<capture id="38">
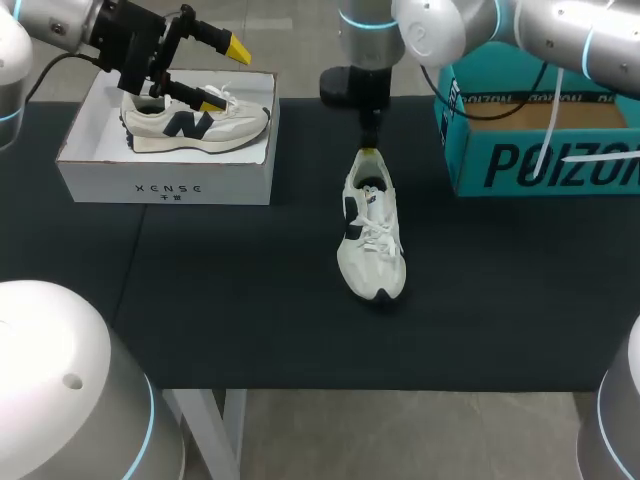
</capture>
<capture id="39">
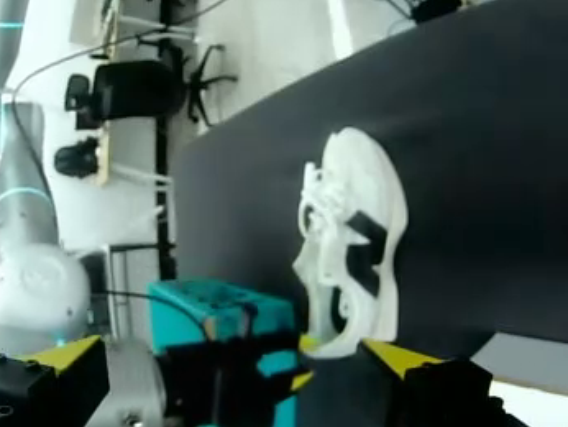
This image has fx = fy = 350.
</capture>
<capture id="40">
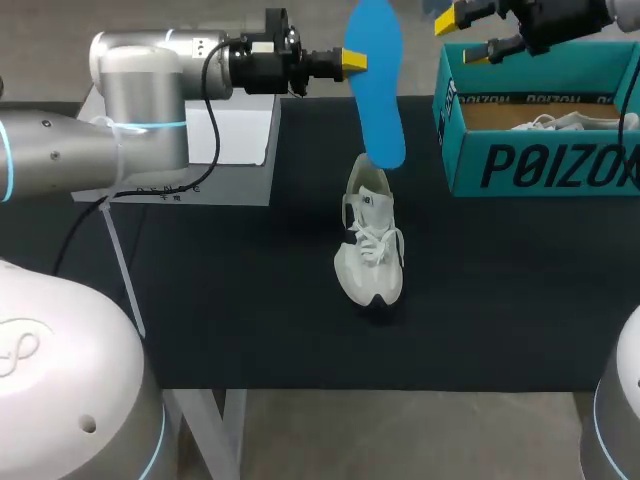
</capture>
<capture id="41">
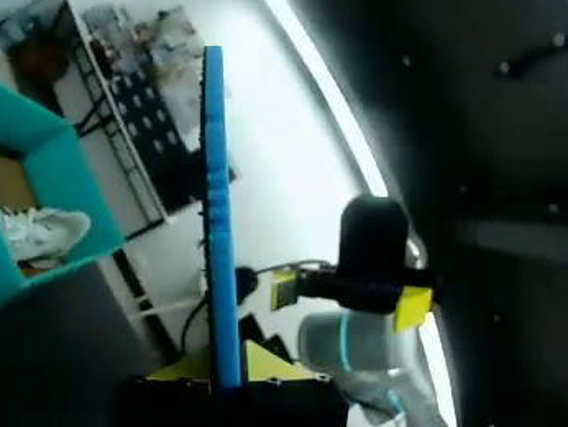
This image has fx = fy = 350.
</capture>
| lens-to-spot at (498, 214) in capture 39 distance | 32.0 cm |
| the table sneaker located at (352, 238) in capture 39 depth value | 39.9 cm |
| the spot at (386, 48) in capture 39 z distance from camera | 42.3 cm |
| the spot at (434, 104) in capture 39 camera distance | 37.7 cm |
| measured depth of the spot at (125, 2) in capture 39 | 302.7 cm |
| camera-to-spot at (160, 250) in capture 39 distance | 327.5 cm |
